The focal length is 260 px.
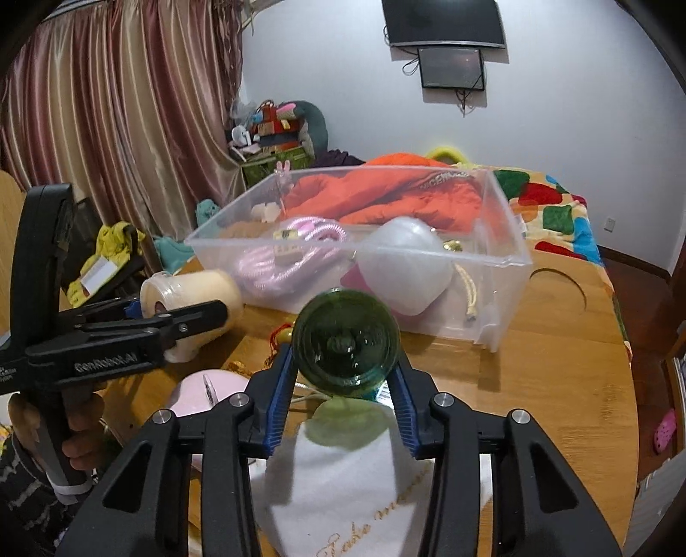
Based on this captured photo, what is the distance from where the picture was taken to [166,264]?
1.511 m

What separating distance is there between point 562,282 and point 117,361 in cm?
34.8

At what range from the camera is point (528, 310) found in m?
0.181

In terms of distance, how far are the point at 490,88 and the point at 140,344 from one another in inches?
72.88

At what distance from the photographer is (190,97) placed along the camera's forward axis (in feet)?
4.364

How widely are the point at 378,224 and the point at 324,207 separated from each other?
0.067 meters

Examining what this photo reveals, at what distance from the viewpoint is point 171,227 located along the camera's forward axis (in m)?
1.595

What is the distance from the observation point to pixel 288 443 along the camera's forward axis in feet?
0.349

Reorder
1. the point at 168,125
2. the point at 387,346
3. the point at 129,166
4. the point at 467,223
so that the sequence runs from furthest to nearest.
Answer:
the point at 168,125 → the point at 129,166 → the point at 467,223 → the point at 387,346

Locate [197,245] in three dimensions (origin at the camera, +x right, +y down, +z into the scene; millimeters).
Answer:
(-115, -32, 195)

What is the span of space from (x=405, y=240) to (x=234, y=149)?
2.031 metres

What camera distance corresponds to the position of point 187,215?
1.689 metres

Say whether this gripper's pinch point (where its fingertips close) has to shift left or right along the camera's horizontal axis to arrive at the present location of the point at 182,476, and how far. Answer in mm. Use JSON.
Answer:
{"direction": "left", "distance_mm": 46}

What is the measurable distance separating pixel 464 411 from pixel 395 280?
0.309 feet

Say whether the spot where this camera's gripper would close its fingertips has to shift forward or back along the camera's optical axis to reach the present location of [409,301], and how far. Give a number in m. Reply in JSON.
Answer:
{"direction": "forward", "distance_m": 0.030}

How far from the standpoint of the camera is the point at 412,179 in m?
0.246

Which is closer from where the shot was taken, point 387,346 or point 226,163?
point 387,346

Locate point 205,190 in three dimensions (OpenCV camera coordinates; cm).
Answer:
(-98.8, -70.2, 172.1)

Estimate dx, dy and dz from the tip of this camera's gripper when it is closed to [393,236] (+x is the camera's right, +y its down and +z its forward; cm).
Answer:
(3.3, -6.6, 3.1)

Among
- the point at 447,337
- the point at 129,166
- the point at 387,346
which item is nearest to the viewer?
the point at 387,346

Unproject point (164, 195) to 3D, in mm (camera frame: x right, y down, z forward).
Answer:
(-1200, -620, 1475)

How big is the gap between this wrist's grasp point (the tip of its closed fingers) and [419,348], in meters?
0.071

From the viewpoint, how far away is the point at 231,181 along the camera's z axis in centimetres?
179.2

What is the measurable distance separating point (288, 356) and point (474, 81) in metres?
1.734

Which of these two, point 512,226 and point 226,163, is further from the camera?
point 226,163

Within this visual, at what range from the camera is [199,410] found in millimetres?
104

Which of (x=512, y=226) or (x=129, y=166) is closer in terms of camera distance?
(x=512, y=226)
